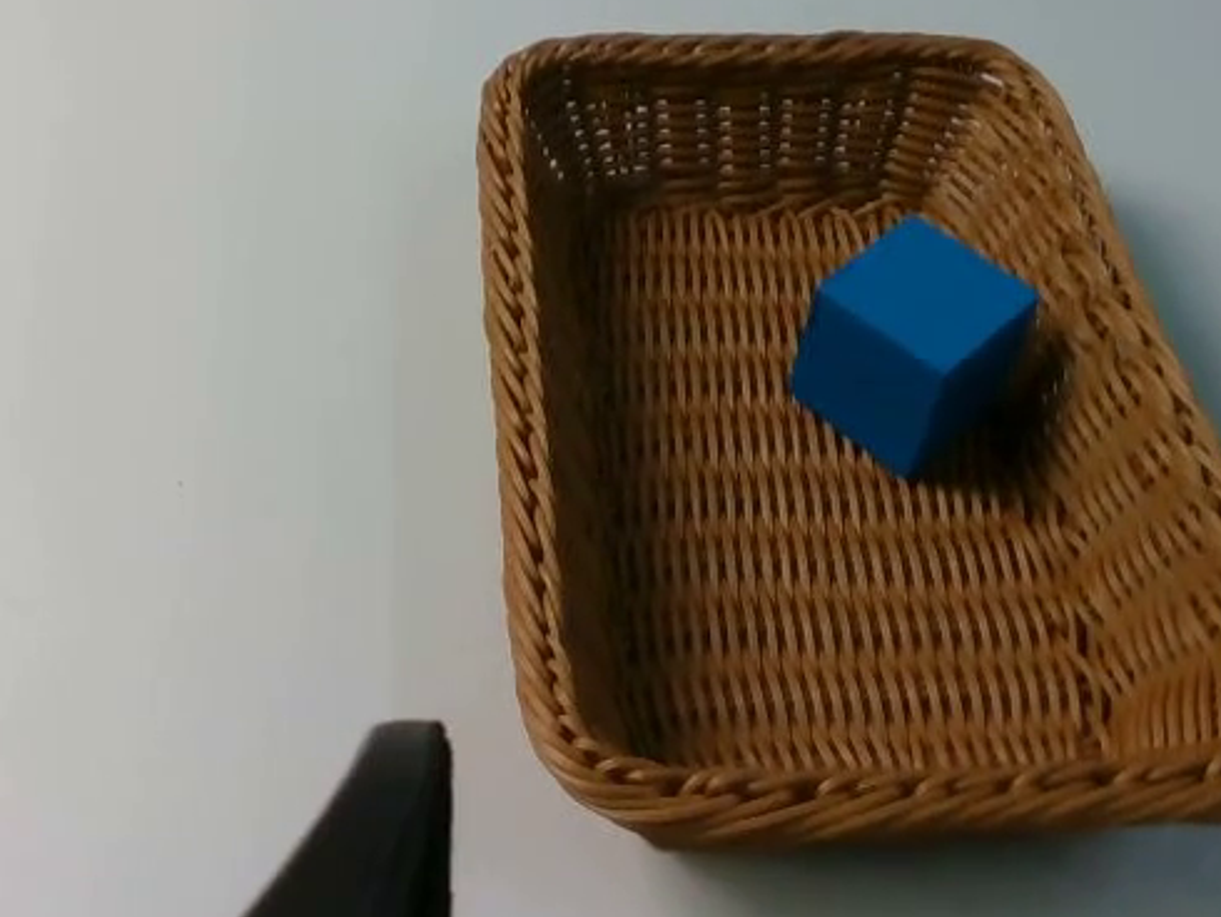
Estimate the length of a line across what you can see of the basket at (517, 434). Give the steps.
Actual span ≈ 19.8 cm
Opposite edges: (498, 451), (1200, 412)
Span in the image = √((1200 − 498)² + (451 − 412)²) = 703 px
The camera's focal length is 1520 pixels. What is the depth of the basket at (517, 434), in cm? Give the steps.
Distance = focal length × actual span ÷ span in the image = 1520 × 19.8 ÷ 703 = 42.8 cm
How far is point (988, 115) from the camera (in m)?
0.543
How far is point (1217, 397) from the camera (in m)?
0.529
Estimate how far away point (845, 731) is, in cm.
43.0
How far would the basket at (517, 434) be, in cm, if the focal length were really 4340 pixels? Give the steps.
Distance = focal length × actual span ÷ span in the image = 4340 × 19.8 ÷ 703 = 122.2 cm
